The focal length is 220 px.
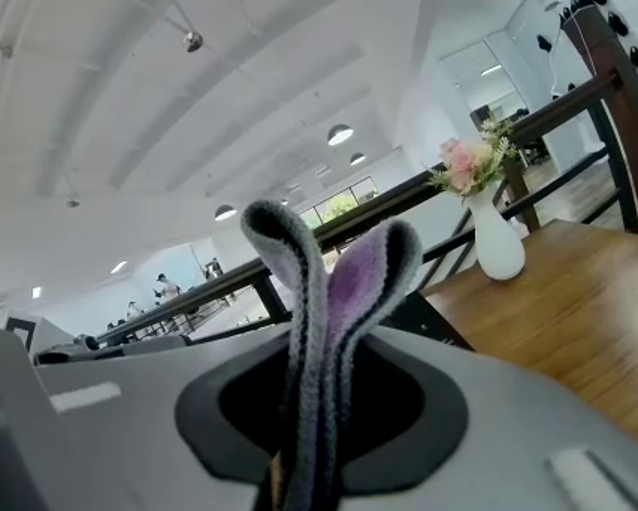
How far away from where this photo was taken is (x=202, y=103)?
10.696 ft

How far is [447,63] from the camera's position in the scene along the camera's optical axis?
98.42 inches

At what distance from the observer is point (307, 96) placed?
13.674 feet

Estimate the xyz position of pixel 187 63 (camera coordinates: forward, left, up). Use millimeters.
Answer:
(2337, 2010, 2730)

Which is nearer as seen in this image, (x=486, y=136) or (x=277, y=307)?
(x=486, y=136)

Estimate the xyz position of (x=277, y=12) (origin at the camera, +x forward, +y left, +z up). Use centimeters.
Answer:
(207.5, 65.1, 338.1)

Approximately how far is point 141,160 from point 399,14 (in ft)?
17.418

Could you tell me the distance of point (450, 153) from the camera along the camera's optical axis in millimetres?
392

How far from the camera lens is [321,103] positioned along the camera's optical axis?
15.017 ft

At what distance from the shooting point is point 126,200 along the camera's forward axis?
444.1cm

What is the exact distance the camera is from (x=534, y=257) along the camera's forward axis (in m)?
0.437

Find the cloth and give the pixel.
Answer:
(329, 327)

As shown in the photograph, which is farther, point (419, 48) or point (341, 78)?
point (341, 78)

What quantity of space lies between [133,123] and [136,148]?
76.0 cm

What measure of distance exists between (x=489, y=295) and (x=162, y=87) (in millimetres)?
4410

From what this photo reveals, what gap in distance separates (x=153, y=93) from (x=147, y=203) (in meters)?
3.185

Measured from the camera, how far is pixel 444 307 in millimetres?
508

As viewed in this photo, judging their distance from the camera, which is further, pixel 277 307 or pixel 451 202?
pixel 451 202
